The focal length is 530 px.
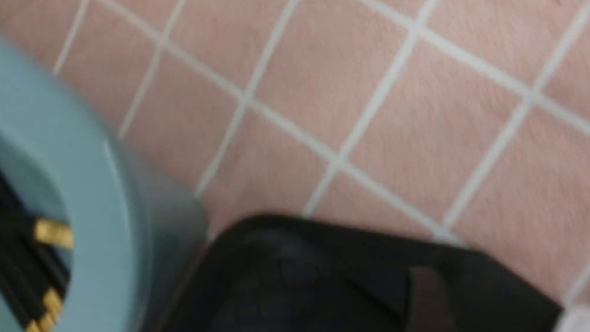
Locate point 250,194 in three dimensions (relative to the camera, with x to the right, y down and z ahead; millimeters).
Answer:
(-14, 9, 170)

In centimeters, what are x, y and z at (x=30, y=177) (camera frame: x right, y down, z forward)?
(-9.3, 0.4, 19.4)

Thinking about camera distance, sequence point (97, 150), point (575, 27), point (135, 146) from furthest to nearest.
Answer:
point (135, 146) → point (575, 27) → point (97, 150)

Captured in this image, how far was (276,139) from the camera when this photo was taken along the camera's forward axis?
0.553 ft

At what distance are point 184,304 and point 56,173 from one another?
0.091 meters

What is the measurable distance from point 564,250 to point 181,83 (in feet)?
0.423

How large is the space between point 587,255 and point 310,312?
80 mm

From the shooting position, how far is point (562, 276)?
136mm

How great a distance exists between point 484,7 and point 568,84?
3.1 cm

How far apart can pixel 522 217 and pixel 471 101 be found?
35mm

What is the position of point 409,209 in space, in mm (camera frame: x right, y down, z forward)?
(33, 13, 152)

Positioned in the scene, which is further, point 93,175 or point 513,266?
point 513,266

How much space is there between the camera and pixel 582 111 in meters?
0.135

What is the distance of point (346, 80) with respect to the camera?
0.161 metres

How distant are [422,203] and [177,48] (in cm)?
9.7

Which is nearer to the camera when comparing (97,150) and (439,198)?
(97,150)

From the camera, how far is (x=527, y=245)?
5.49 inches

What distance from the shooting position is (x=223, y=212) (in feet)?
0.565

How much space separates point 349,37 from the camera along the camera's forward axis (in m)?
0.161

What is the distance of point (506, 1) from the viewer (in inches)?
5.58

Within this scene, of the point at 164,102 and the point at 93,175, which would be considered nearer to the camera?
the point at 93,175

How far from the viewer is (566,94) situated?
137 mm

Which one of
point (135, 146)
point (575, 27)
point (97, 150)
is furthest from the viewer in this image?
point (135, 146)
